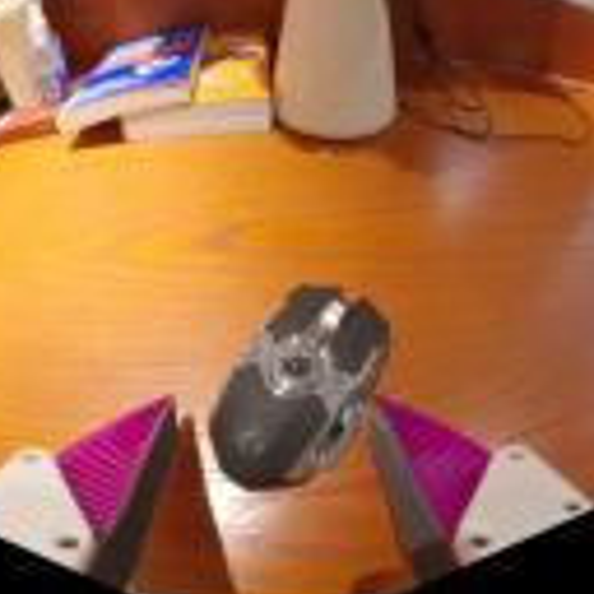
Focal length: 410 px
how far between the dark grey computer mouse at x=299, y=382 and the wooden table at x=71, y=285
Measure in millimetres. Answer in a sentence. -> I'd say 186 mm.
how far between the point at x=308, y=20 and the white vase at x=336, y=16
Measure in millimetres. Answer in a sentence. -> I'd say 26 mm.
how far between the point at x=517, y=410 and the point at x=262, y=308
Measure in millimetres. Answer in a sentence. -> I'd say 171 mm.
how far between the point at x=591, y=308 and the point at x=535, y=122
Measure in millimetres. Answer in a sentence. -> I'd say 283 mm.
how far between the point at x=95, y=67 and the point at x=308, y=104
Measure in millimetres. Answer in a sentence. -> I'd say 347 mm.
Compare the depth of the dark grey computer mouse at x=299, y=382 and the white vase at x=336, y=16. Which is farther? Answer in a sentence. -> The white vase is farther.
Depth check: which is nearer the camera, the wooden table at x=71, y=285 or the point at x=308, y=104? Tell me briefly. -> The wooden table at x=71, y=285, I think.
